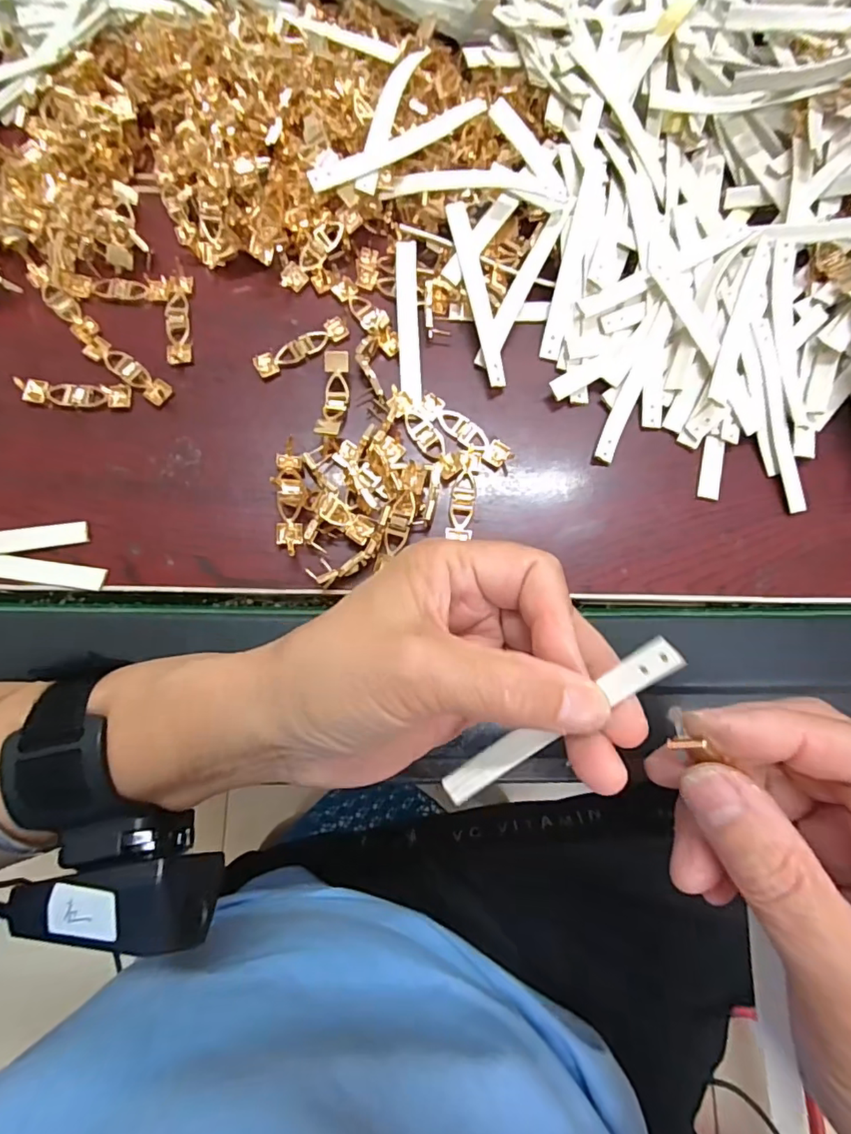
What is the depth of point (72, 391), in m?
0.264
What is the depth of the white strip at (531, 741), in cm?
17.8
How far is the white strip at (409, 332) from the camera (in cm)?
27.6
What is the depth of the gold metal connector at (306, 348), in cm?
27.8
